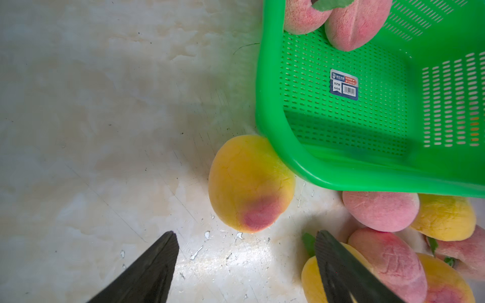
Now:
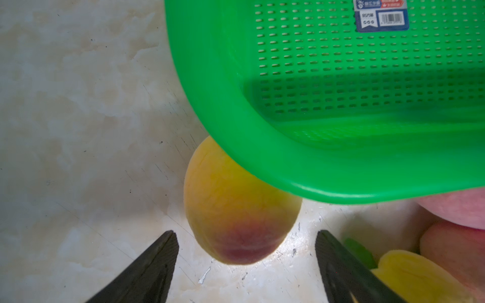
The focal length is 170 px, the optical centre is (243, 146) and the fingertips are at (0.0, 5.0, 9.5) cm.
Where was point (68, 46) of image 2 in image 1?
[116, 30]
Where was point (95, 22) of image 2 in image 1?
[145, 20]
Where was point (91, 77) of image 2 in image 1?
[131, 63]
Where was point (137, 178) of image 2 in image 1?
[155, 159]
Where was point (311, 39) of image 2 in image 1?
[302, 87]
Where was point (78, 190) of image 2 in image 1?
[94, 159]
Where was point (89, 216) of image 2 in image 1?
[99, 185]
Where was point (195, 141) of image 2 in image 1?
[210, 139]
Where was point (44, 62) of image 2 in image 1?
[88, 36]
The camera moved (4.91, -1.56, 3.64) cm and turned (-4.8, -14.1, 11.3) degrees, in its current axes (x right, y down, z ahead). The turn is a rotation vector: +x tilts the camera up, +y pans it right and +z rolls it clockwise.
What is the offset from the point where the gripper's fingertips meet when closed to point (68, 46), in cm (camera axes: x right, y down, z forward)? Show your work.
In image 1: (116, 30)
Lens distortion: small
With the camera's turn undone = (116, 30) rotated by (4.8, 14.1, -11.3) degrees = (149, 49)
Shift in x = 149 - 68 = 81 px
Pixels from centre = 149 - 243 = -94 px
Depth = (focal length × move right - pixels from centre × move ahead) / shift = (170 × 4.91 - (-94) × 3.64) / 81 = (834.7 - (-342.16)) / 81 = 1176.86 / 81 = 14.5 cm
Right of the camera ≈ -15.0 cm
Down from the camera ≈ -8.0 cm
From the fingertips = (right, down, depth) - fingertips = (-15.0, -8.0, 14.5) - (0.0, 5.0, 9.5) = (-15.0, -13.0, 5.0) cm
Would the fingertips close on that exact spot? no
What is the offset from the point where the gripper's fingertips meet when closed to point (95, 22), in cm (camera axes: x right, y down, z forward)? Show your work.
In image 1: (145, 20)
Lens distortion: small
With the camera's turn undone = (145, 20) rotated by (4.8, 14.1, -11.3) degrees = (169, 31)
Shift in x = 169 - 95 = 74 px
Pixels from centre = 169 - 243 = -74 px
Depth = (focal length × move right - pixels from centre × move ahead) / shift = (170 × 4.91 - (-74) × 3.64) / 74 = (834.7 - (-269.36)) / 74 = 1104.06 / 74 = 14.9 cm
Right of the camera ≈ -13.1 cm
Down from the camera ≈ -10.2 cm
From the fingertips = (right, down, depth) - fingertips = (-13.1, -10.2, 14.9) - (0.0, 5.0, 9.5) = (-13.1, -15.2, 5.4) cm
Would the fingertips close on that exact spot? no
